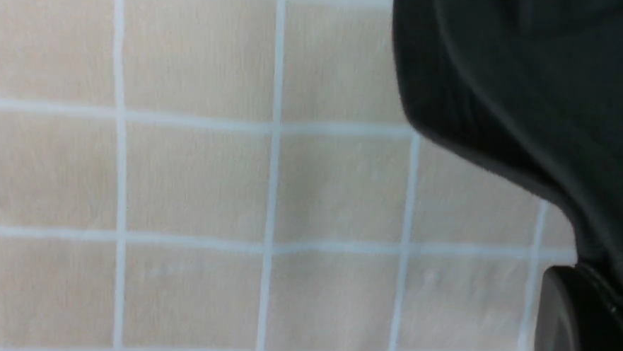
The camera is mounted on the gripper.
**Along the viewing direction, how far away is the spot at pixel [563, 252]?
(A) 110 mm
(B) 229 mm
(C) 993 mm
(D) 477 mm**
(B) 229 mm

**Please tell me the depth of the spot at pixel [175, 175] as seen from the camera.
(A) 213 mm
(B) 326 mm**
(A) 213 mm

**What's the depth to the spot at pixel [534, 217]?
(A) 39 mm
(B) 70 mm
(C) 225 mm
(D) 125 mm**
(C) 225 mm

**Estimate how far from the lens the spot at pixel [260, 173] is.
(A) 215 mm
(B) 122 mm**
(A) 215 mm

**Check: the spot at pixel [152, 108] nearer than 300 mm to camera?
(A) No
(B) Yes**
(B) Yes

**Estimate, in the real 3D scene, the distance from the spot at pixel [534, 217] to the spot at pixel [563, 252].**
18 mm.

